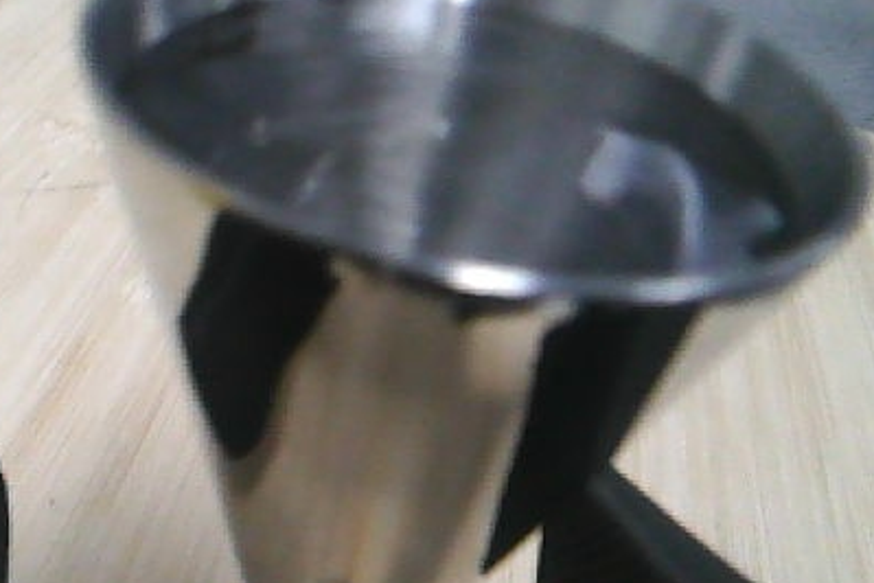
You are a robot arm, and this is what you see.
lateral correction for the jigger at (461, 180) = 1.3 centimeters to the right
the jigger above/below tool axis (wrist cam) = 4.7 centimeters up
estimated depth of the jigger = 7.7 centimeters
